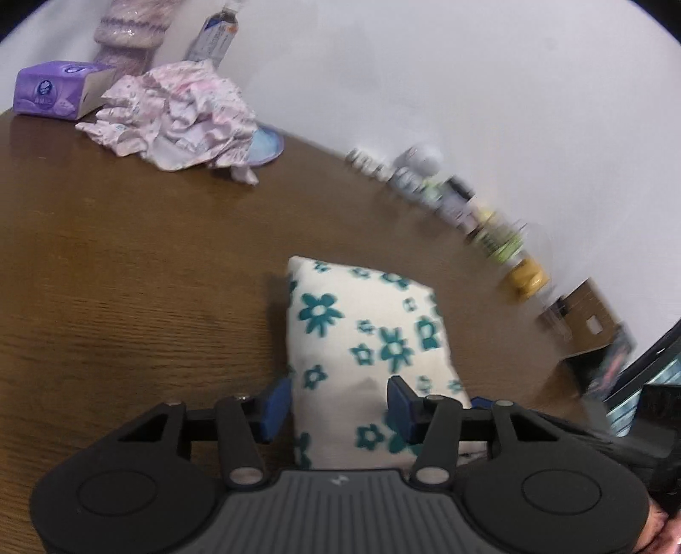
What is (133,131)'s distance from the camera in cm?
26.0

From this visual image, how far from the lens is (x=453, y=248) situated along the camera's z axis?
621 millimetres

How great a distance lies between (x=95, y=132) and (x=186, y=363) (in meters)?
0.308

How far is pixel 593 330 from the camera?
106.7 cm

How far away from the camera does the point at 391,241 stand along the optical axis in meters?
0.461

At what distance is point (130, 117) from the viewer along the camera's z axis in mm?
265

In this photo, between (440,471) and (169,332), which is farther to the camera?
(169,332)

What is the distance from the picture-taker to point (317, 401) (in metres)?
0.160

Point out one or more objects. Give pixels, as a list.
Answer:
- purple tissue box [59, 89]

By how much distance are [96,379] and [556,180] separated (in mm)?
1224

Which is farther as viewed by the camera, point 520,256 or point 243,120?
point 520,256

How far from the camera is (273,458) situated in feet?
0.524

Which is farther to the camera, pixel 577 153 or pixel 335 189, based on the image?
pixel 577 153

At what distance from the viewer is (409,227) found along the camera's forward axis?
0.556 metres

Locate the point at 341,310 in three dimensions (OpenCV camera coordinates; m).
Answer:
(0.000, 0.001, 0.203)

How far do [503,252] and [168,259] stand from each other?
0.875 m

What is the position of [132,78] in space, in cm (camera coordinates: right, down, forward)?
(-27.1, -30.0, 26.1)

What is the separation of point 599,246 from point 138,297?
5.807 feet
